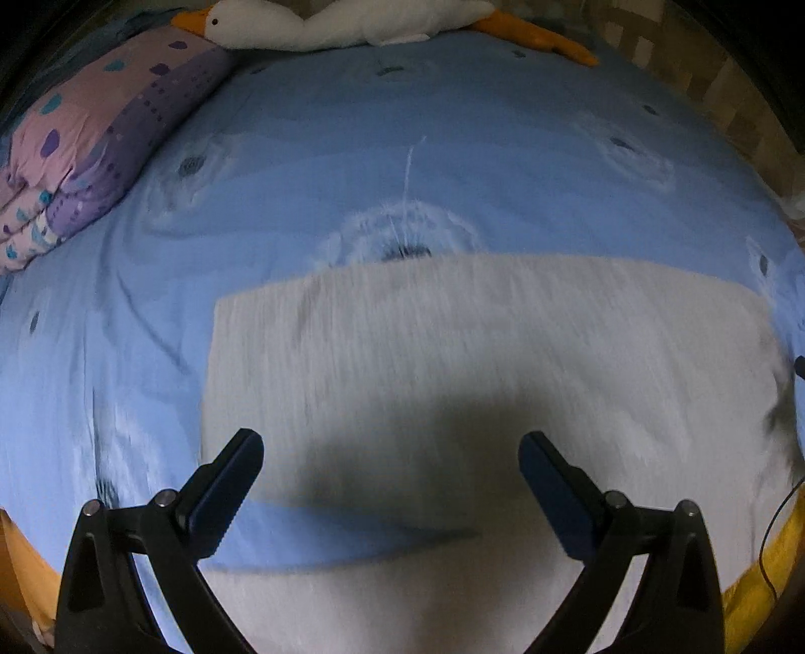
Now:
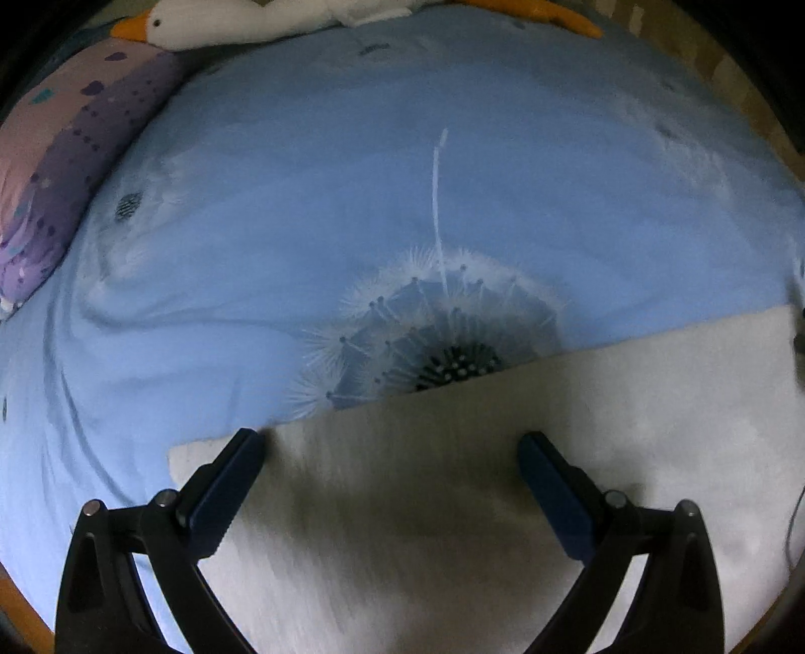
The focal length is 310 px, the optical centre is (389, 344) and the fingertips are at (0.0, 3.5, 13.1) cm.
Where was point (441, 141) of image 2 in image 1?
[420, 142]
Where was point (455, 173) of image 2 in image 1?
[423, 162]
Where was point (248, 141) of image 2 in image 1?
[290, 130]
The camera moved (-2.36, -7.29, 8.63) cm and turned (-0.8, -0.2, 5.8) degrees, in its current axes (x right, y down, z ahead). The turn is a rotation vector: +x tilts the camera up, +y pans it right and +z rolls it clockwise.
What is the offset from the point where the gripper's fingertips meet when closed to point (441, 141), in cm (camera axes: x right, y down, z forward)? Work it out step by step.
Match in image 1: (420, 142)
Lens distortion: too large to triangulate
Depth ≈ 16.9 cm
Right of the camera ≈ 3.5 cm
Down from the camera ≈ -13.3 cm
From the fingertips = (right, down, depth) − fingertips = (3.5, -13.3, 16.9) − (0.0, 3.5, 13.1) = (3.5, -16.8, 3.8) cm
Between the fingers? no
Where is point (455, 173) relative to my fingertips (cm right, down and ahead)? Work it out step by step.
Match in image 1: (423, 162)
Lens distortion: too large to triangulate
Depth ≈ 15.8 cm
Right of the camera ≈ 3.9 cm
Down from the camera ≈ -10.0 cm
From the fingertips = (right, down, depth) − fingertips = (3.9, -10.0, 15.8) − (0.0, 3.5, 13.1) = (3.9, -13.5, 2.7) cm
Between the fingers? no
